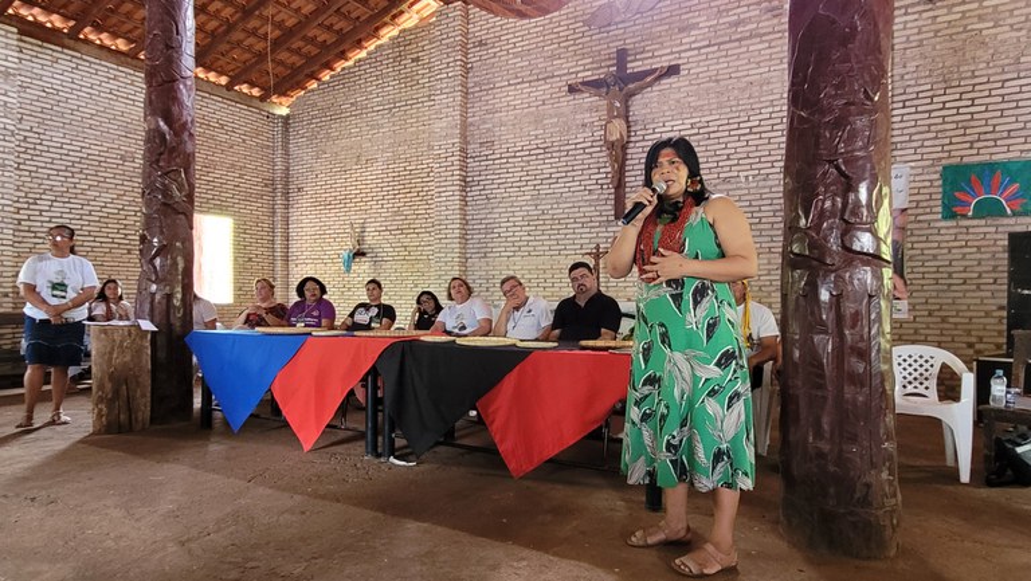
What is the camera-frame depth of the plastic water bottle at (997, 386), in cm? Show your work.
Edges: (999, 369), (997, 407)
Real span across the line of sight ≈ 23.8 cm
Span in the image = √((999 - 997)² + (407 - 369)²) = 38 px
Focal length ≈ 610 px
Depth = focal length × real span / span in the image = 610 × 23.8 / 38 = 382.1 cm
